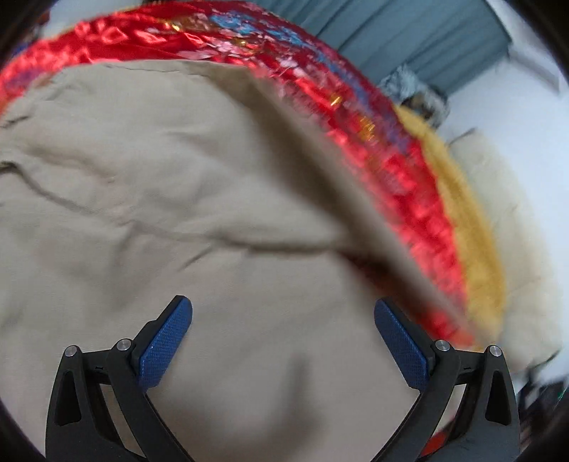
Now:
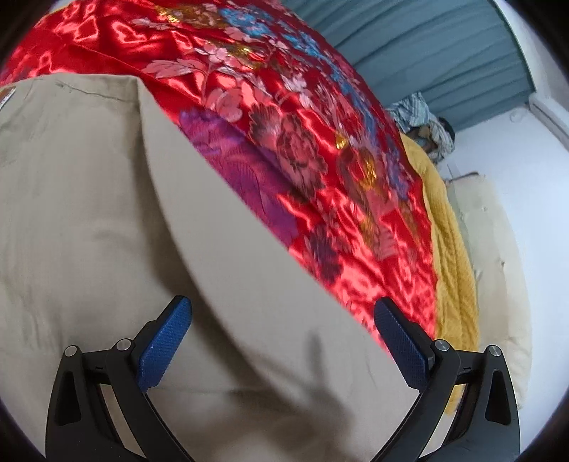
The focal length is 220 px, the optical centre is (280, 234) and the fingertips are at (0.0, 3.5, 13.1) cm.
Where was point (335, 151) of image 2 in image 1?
[331, 107]
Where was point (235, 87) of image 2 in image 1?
[244, 65]
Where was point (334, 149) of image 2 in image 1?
[330, 105]
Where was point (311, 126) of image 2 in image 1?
[308, 90]
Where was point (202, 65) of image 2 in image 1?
[217, 52]
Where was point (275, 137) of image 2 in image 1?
[280, 98]
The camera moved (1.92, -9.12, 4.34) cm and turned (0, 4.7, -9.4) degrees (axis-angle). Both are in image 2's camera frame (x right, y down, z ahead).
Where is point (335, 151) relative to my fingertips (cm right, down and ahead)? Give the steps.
In image 1: (331, 107)
Lens distortion: too large to triangulate
Depth by eye ≈ 31.7 cm
Right of the camera ≈ 8.5 cm
Down from the camera ≈ -12.8 cm
Offset = (right, down, depth) - fingertips = (8.5, -12.8, 31.7) - (0.0, 3.5, 13.1) = (8.5, -16.3, 18.6) cm
If I closed now, would that point be between the fingertips? no
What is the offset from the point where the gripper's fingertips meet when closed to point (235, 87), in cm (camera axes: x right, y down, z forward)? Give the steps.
In image 1: (244, 65)
Lens distortion: too large to triangulate
Depth by eye ≈ 20.9 cm
Right of the camera ≈ -5.3 cm
Down from the camera ≈ -17.0 cm
Offset = (right, down, depth) - fingertips = (-5.3, -17.0, 20.9) - (0.0, 3.5, 13.1) = (-5.3, -20.5, 7.8) cm
If I closed now, would that point be between the fingertips? no
